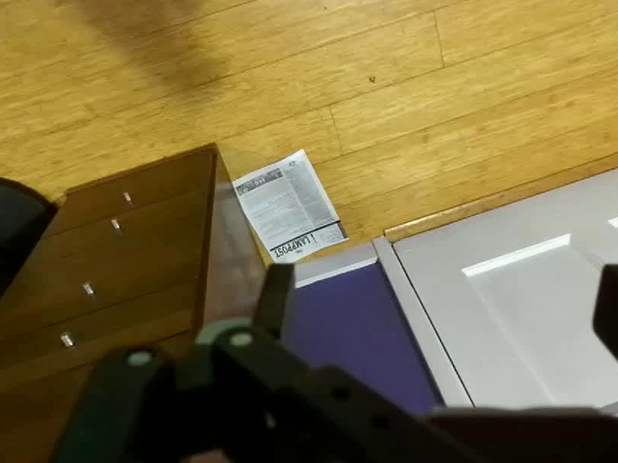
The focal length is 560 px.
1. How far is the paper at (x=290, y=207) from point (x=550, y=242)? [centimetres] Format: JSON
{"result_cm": 65.5}
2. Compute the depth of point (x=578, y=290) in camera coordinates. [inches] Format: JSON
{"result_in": 46.1}
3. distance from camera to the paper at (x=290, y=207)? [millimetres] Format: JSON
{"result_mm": 1466}
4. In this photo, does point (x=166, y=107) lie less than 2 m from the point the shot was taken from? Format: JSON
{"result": true}
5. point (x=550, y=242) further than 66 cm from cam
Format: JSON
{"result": true}
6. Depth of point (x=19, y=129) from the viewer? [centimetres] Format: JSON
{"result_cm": 130.1}
